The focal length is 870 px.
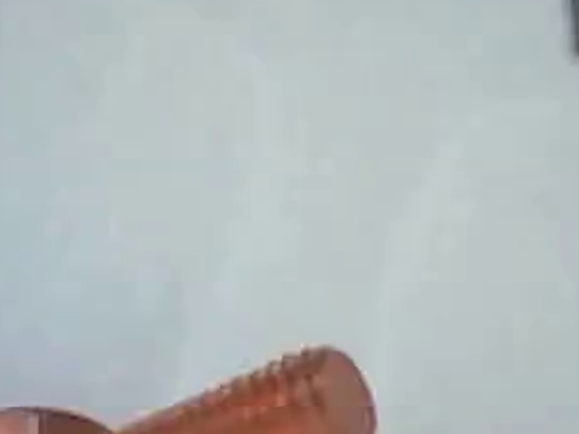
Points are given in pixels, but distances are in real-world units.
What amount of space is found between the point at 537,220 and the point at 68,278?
0.361 feet

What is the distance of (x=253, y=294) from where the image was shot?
20.6cm

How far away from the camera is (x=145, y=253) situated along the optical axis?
20.2 centimetres

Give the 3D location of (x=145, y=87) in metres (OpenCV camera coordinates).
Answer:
(-0.032, -0.028, 0.191)

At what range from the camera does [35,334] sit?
20.6 cm

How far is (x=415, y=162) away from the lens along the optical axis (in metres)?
0.199

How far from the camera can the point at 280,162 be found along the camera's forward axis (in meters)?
0.197

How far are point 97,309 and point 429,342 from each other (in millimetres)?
80

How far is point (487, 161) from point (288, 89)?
4.8cm

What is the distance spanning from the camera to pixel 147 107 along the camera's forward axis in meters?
0.192

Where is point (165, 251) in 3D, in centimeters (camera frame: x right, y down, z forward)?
(-2.9, 0.8, 20.2)

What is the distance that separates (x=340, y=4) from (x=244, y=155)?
0.039m

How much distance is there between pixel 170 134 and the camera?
0.194m

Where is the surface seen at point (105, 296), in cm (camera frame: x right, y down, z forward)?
(-4.3, 1.9, 20.4)

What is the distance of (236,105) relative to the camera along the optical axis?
7.61 inches

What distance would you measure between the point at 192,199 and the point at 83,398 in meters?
0.057

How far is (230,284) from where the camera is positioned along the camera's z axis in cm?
20.5

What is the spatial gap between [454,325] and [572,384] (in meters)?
0.034
